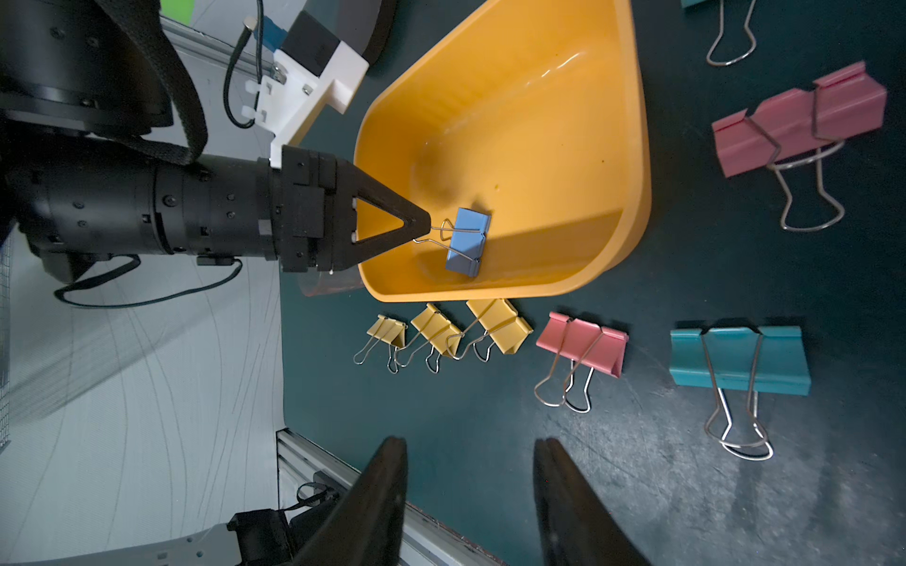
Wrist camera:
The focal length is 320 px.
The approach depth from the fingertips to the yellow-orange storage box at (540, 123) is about 197 mm.
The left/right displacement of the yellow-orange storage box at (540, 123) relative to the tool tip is 56 mm to the right.
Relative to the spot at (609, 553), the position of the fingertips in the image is higher.
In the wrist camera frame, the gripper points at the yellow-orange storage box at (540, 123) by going up.
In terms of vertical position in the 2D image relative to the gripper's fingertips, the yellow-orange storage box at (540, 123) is further up.
